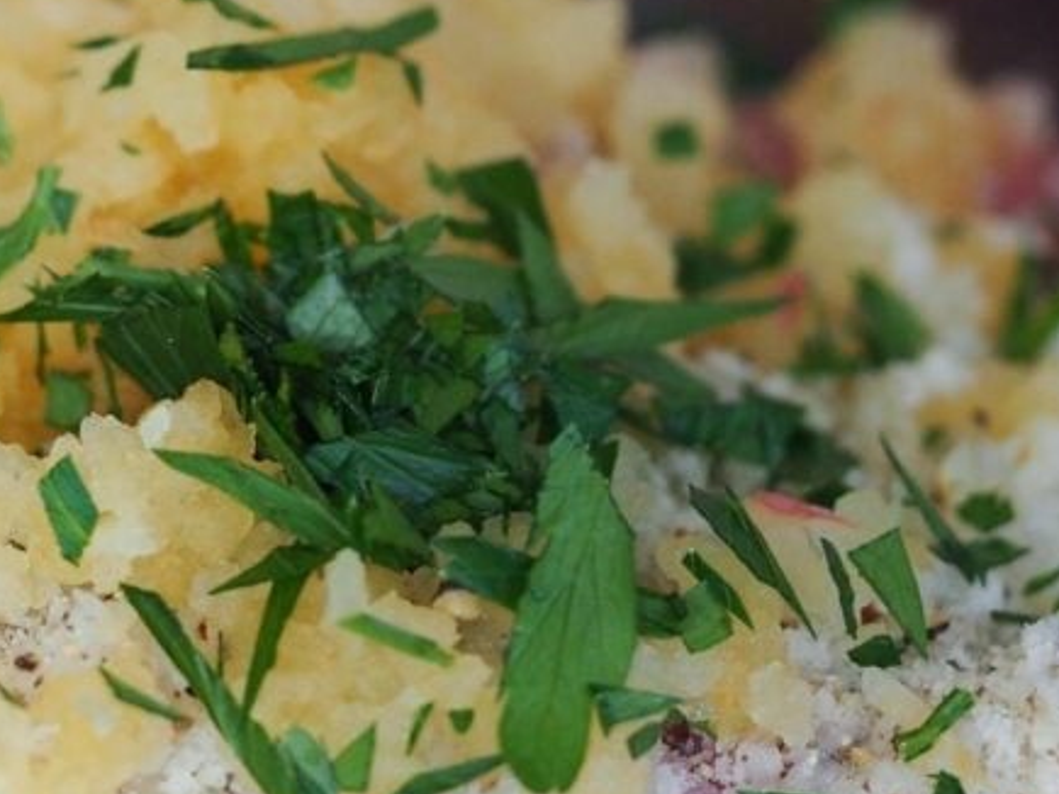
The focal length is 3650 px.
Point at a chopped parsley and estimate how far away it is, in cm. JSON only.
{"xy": [568, 622], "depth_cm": 21.4}
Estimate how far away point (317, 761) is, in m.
0.21
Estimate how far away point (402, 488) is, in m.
0.22
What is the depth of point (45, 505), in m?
0.22
